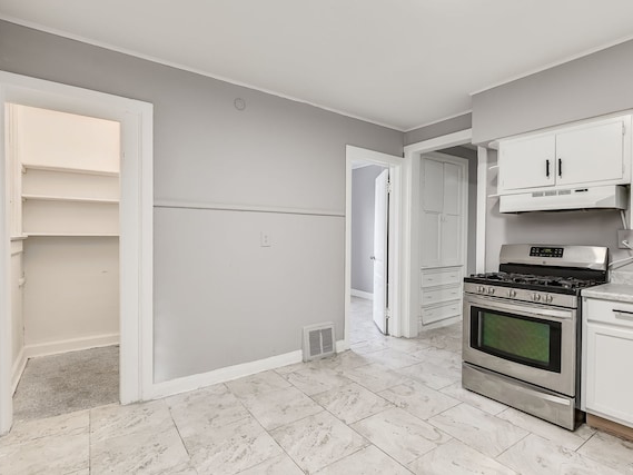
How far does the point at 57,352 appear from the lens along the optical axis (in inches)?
139

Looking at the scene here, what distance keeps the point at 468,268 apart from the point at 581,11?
3.86 meters

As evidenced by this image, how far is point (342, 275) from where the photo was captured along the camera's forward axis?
3740mm

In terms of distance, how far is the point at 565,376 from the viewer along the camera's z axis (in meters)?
2.31

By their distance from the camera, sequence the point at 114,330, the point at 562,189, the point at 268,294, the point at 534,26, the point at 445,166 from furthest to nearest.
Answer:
the point at 445,166 > the point at 114,330 > the point at 268,294 > the point at 562,189 > the point at 534,26

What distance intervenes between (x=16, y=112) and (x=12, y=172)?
56 centimetres

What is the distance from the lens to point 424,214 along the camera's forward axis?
14.8 ft

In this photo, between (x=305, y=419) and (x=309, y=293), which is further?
(x=309, y=293)

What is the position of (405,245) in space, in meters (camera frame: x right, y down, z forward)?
(1.07, 0.09, 4.22)

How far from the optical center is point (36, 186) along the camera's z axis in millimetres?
3396

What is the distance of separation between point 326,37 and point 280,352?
2.63 meters

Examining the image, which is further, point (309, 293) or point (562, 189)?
point (309, 293)

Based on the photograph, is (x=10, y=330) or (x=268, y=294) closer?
(x=10, y=330)

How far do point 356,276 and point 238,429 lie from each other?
5.01m

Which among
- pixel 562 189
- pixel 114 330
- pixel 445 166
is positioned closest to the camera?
pixel 562 189

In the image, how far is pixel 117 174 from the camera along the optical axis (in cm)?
368

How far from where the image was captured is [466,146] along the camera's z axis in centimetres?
502

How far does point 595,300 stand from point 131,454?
9.72ft

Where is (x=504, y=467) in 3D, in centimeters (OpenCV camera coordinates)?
(101, 124, 190)

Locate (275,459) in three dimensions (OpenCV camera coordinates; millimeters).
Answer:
(-232, 1248, 1959)

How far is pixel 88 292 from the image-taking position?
3.70m

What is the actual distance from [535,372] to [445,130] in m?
2.51

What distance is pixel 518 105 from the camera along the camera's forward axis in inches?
111
